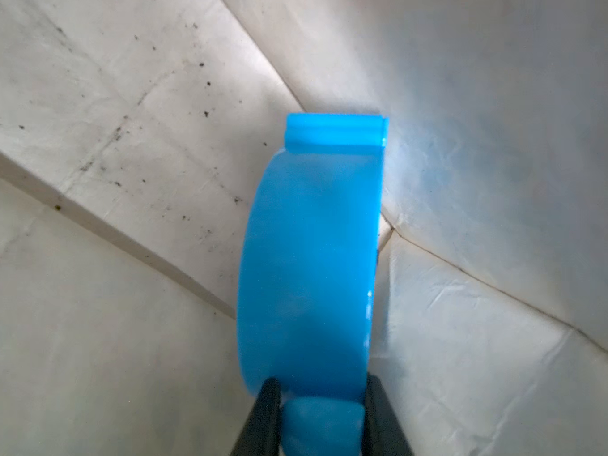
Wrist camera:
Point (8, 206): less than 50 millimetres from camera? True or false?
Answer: False.
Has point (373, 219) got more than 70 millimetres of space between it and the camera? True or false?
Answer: True.
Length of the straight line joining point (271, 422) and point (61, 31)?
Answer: In the real scene, point (271, 422) and point (61, 31) are separated by 144 millimetres, point to point.
